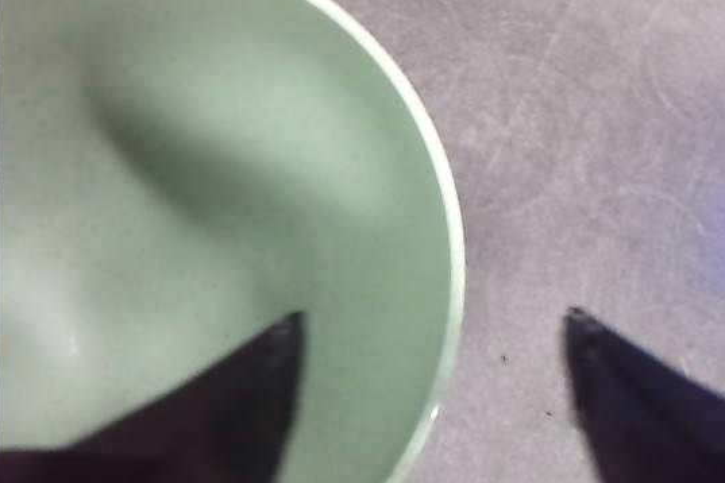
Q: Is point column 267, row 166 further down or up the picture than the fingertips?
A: Point column 267, row 166 is further up in the picture.
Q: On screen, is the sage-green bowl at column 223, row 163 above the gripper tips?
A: Yes.
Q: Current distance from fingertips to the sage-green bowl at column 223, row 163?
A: Distance from the fingertips to the sage-green bowl: 5.2 inches.
